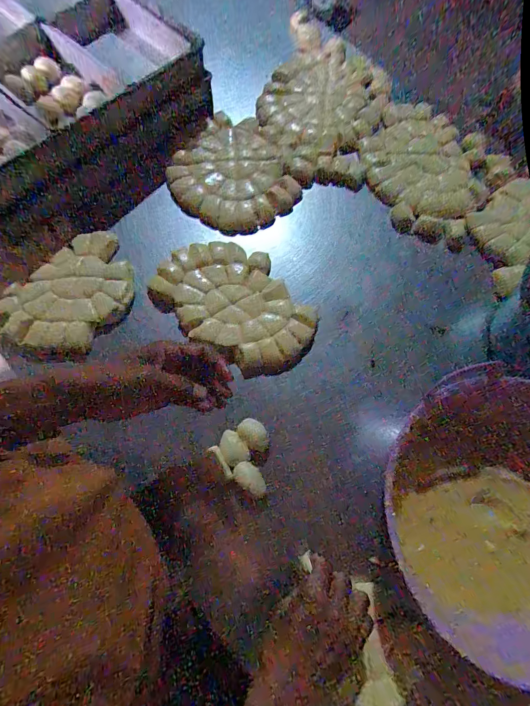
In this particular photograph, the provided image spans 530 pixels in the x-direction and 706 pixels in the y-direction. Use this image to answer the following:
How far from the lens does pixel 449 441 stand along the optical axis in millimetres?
446

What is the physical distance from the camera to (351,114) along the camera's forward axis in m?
0.625

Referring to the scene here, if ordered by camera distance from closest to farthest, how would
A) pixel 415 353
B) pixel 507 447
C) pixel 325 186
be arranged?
pixel 507 447 → pixel 415 353 → pixel 325 186

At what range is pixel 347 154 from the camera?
606 millimetres

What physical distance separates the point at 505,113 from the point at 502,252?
266 millimetres

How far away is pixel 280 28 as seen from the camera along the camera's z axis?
63.0 cm

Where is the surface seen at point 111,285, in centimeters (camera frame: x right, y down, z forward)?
(-23.2, -10.2, 50.9)

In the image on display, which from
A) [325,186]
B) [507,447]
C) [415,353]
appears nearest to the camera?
[507,447]

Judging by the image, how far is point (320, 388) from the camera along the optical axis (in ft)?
1.613

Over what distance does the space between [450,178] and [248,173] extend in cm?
35.4

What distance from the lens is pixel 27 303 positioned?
490 millimetres

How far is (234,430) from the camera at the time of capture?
0.460 m

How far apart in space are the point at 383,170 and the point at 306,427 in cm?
46.9

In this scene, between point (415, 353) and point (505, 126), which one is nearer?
point (415, 353)

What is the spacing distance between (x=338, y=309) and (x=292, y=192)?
8.81 inches

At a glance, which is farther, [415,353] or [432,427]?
[415,353]

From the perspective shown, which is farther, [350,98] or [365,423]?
[350,98]

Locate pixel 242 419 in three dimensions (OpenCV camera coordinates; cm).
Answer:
(-3.1, 9.2, 46.7)

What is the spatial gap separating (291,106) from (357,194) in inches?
8.44

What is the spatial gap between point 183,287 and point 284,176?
25.9 centimetres

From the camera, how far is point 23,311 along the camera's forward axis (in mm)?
492

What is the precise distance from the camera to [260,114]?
2.033 feet

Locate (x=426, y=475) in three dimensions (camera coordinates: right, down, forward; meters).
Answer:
(0.209, 0.159, 0.436)
